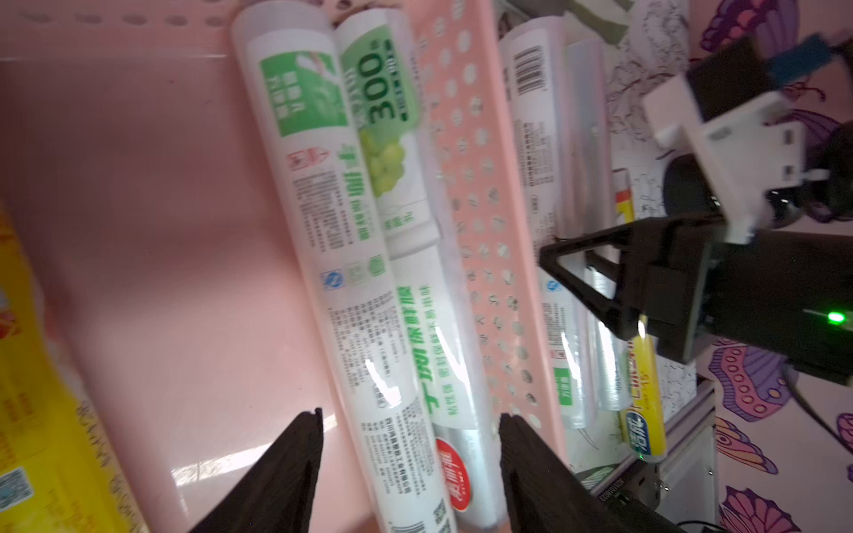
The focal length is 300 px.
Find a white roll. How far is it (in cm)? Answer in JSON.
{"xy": [280, 32], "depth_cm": 13.0}
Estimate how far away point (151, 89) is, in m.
0.143
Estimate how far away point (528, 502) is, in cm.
8.3
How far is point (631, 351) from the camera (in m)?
0.314
